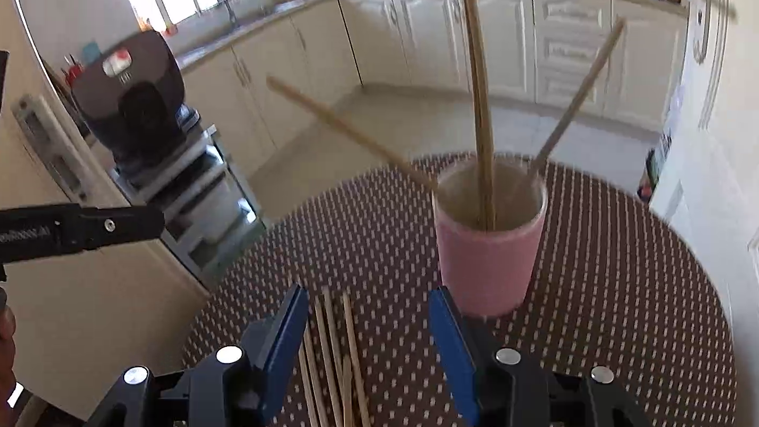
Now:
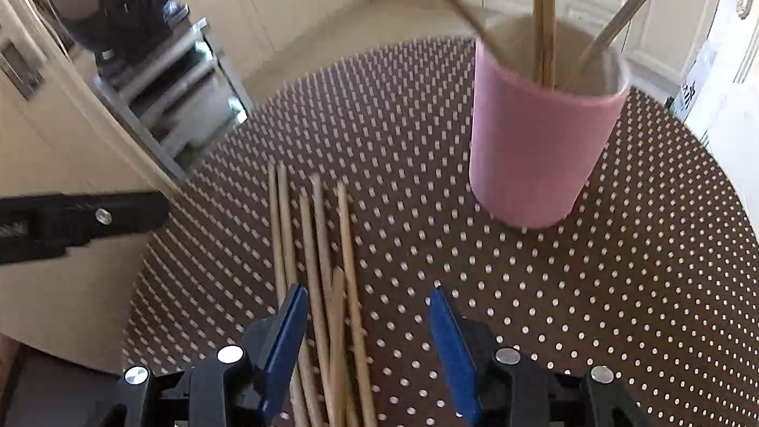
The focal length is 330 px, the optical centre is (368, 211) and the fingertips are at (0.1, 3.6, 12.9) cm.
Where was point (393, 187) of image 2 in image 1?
[385, 294]
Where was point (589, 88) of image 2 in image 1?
[518, 215]
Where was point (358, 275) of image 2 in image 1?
[361, 362]
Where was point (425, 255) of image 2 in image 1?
[410, 343]
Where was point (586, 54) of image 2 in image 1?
[516, 187]
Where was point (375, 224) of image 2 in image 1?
[372, 323]
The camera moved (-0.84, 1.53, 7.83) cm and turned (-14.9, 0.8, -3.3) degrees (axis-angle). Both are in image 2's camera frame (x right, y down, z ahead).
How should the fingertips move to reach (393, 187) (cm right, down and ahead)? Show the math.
Same point in image 1: (385, 294)
Lens distortion: too large to triangulate
Estimated depth ≈ 23.4 cm
Right of the camera = (x - centre x) · depth / focal length = (393 - 368) · 23.4 / 330 = 1.8 cm
Down from the camera = (y - centre y) · depth / focal length = (187 - 211) · 23.4 / 330 = -1.7 cm
From the fingertips = (right, down, depth) - fingertips = (1.8, -1.7, 23.4) - (0.1, 3.6, 12.9) = (1.7, -5.3, 10.5) cm
Would closing now pinch that exact spot? no
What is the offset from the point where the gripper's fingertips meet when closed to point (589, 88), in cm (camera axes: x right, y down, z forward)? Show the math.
Same point in image 1: (518, 215)
Lens distortion: too large to triangulate
Estimated depth ≈ 13.7 cm
Right of the camera ≈ 11.7 cm
Down from the camera ≈ -6.5 cm
From the fingertips = (right, down, depth) - fingertips = (11.7, -6.5, 13.7) - (0.1, 3.6, 12.9) = (11.6, -10.1, 0.8) cm
Would closing now pinch that exact spot? no
